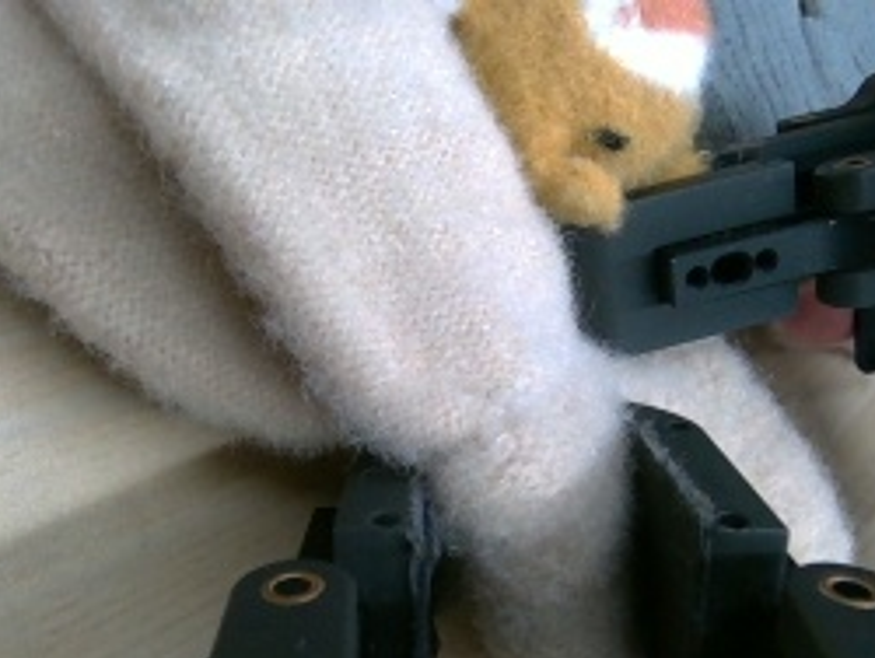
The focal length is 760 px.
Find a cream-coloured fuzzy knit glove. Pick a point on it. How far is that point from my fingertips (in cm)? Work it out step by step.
Where the fingertips would meet: pixel (523, 470), depth ≈ 11.4 cm
Cream-coloured fuzzy knit glove: pixel (229, 173), depth ≈ 8.3 cm
Ahead = object depth - fingertip depth = 8.3 - 11.4 = -3.1 cm
Right of the fingertips ≈ -3.5 cm
Down from the fingertips ≈ -3.4 cm
Total distance = √(ahead² + right² + down²) = √((-3.1)² + (-3.5)² + (-3.4)²) = 5.8 cm
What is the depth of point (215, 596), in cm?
9.3
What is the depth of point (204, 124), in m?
0.083
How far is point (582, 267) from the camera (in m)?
0.111
